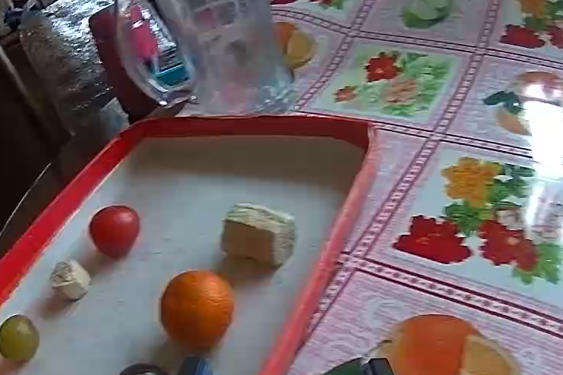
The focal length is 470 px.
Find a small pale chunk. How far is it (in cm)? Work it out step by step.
Pixel: (255, 231)
Edges: (223, 224), (295, 242)
Apparent size = √((295 − 223)² + (242 − 224)²) = 74 px
Actual size ≈ 3.8 cm
Distance from the camera = focal length × actual size / apparent size = 470 × 3.8 / 74 = 24.1 cm
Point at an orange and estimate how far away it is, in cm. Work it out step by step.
Pixel: (196, 300)
Edges: (178, 343), (213, 273)
Apparent size = √((213 − 178)² + (343 − 273)²) = 78 px
Actual size ≈ 3.6 cm
Distance from the camera = focal length × actual size / apparent size = 470 × 3.6 / 78 = 21.7 cm
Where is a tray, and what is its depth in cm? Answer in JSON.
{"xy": [179, 170], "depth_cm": 33.2}
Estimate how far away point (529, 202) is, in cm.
23.4
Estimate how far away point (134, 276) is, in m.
0.27
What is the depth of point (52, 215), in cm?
29.9
